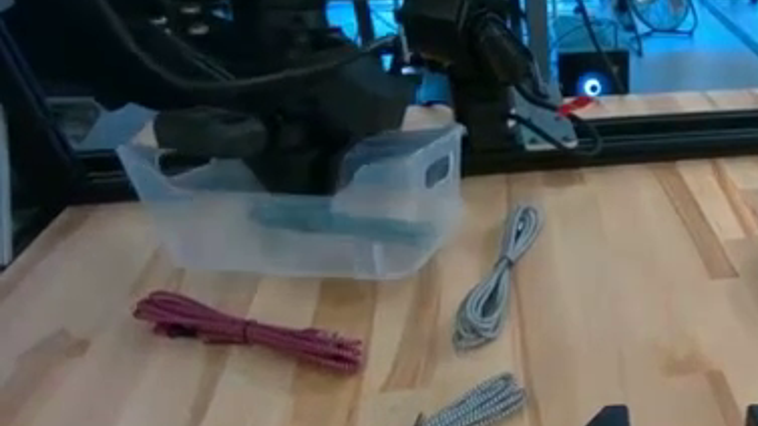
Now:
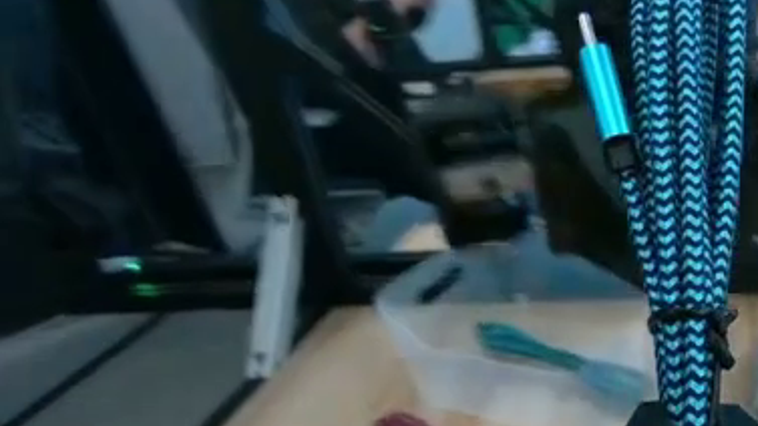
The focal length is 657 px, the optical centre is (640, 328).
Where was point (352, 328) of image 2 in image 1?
[92, 224]
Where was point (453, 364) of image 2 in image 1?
[215, 241]
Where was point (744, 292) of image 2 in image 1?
[501, 172]
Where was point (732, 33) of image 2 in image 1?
out of view
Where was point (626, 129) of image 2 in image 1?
moved
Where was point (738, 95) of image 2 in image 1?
moved
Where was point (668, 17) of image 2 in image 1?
out of view
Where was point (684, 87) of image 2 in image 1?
out of view
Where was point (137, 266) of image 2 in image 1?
out of view
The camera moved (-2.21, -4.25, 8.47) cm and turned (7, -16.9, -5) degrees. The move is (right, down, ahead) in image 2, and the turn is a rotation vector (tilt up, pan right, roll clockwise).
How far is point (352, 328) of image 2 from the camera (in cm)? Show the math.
In image 1: (92, 224)
Lens distortion: too large to triangulate
Depth by eye ≈ 56.0 cm
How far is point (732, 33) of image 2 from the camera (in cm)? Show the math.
In image 1: out of view, so can't triangulate
Depth by eye ≈ 12.3 cm
